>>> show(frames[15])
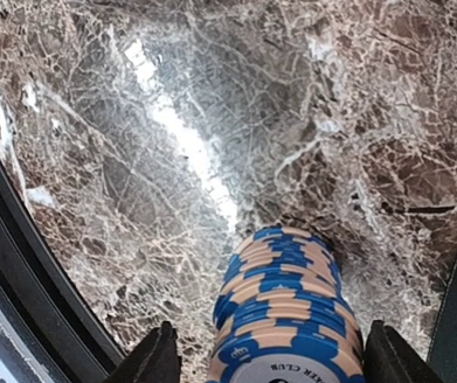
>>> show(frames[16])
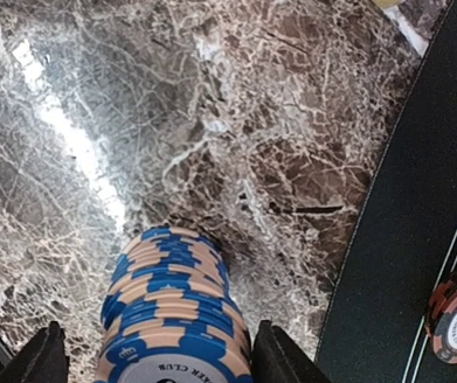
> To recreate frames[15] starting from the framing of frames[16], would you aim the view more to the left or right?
Left.
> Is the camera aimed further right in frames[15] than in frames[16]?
No.
